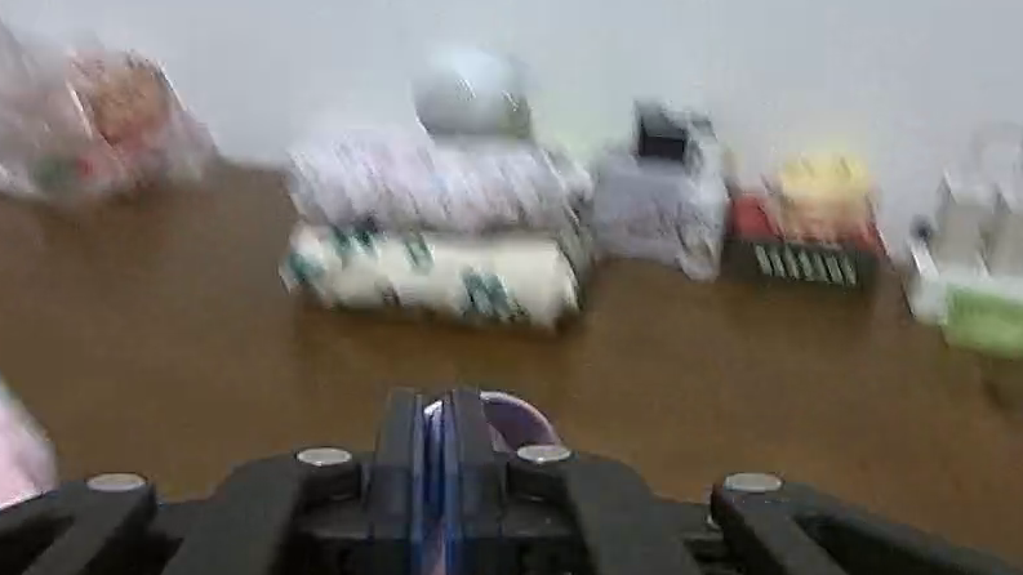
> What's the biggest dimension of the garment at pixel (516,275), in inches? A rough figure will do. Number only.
7
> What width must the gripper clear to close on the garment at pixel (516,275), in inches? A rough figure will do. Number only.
2
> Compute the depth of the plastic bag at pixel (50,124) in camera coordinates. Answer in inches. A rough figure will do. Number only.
27
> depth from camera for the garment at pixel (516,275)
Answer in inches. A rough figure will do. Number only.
21
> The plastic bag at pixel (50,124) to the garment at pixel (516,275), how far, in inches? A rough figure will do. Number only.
16
